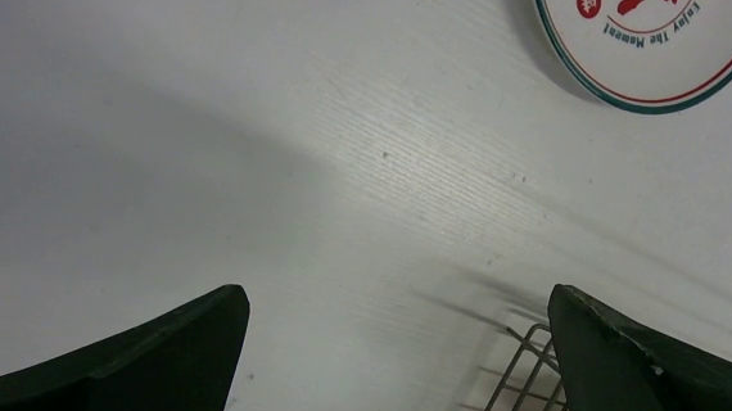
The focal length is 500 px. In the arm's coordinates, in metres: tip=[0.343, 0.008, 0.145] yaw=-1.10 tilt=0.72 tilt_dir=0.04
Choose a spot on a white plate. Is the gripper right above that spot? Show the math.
White plate: pixel (658, 12)
Spot straight below the gripper: (316, 207)
Gap right in the picture ≈ 0.224 m
Gap up in the picture ≈ 0.113 m
Picture right, in the arm's axes = (cos(yaw), sin(yaw)) = (cos(-1.10), sin(-1.10)) = (0.454, -0.891)
Picture up, in the arm's axes = (-sin(yaw), cos(yaw)) = (0.891, 0.454)
Move = gap right × picture right + gap up × picture up = 0.224 × (0.454, -0.891) + 0.113 × (0.891, 0.454) = (0.202, -0.148) m
Target = tip + move = (0.343, 0.008) + (0.202, -0.148) = (0.545, -0.140) m
Distance to move = √(0.202² + (-0.148)²) = 0.250 m
Lined up (within 0.02 m)? 0.250 ≥ 0.02, so no
